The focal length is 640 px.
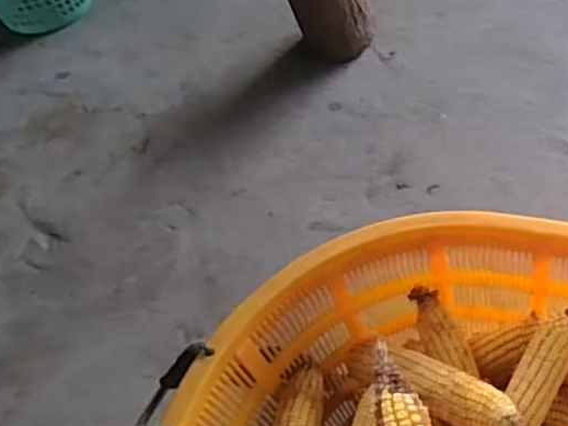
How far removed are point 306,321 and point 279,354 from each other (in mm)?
40

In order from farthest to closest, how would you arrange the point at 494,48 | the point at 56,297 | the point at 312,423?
the point at 494,48 → the point at 56,297 → the point at 312,423

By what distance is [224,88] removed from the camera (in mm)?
1409

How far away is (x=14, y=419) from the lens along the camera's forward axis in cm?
100.3

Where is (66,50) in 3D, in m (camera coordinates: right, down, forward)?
(-0.475, -0.375, 1.636)

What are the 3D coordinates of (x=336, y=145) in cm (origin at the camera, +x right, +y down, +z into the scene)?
(10.2, -12.6, 119.1)

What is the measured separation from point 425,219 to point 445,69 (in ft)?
2.41

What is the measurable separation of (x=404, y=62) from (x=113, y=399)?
0.81 metres

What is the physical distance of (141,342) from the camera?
39.83 inches

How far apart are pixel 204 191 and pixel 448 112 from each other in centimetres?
46.8

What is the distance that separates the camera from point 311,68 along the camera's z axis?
4.445 feet

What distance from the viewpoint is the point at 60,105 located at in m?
1.47

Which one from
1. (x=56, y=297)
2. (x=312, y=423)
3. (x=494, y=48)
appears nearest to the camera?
(x=312, y=423)

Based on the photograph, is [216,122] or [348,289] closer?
[348,289]

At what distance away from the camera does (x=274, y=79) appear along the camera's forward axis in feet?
4.51

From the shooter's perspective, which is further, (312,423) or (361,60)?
(361,60)

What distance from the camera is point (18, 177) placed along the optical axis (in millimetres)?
1356

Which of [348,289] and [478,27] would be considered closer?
[348,289]

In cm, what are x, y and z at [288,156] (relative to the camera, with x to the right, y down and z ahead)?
(1.6, -10.5, 120.6)

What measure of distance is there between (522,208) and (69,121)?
926 millimetres

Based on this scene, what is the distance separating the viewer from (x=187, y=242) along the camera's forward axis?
1132 millimetres

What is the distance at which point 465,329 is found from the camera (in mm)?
710

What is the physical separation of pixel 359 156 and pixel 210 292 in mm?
350
